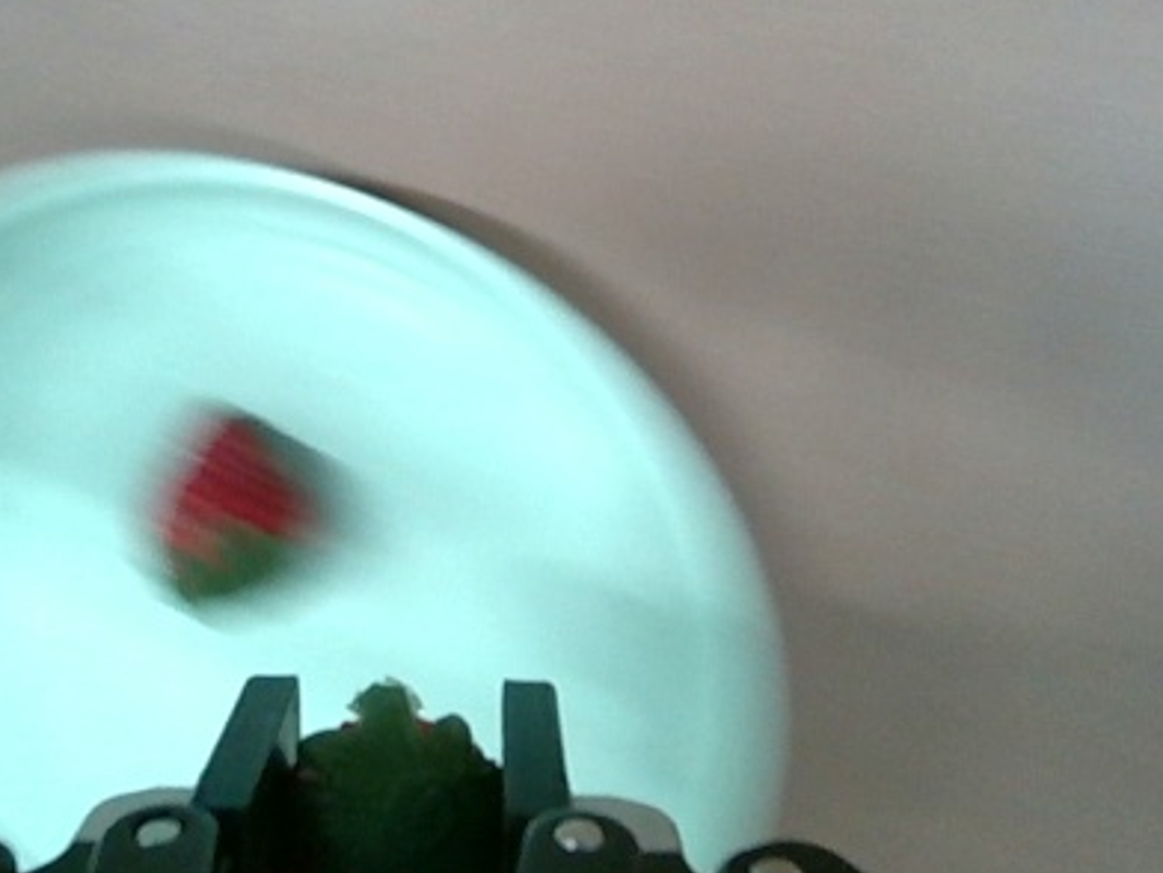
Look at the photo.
depth reading for the red strawberry at (238, 512)	210 millimeters
the red strawberry at (238, 512) longest visible dimension	35 millimeters
the red strawberry at (238, 512) width, estimated	25 millimeters
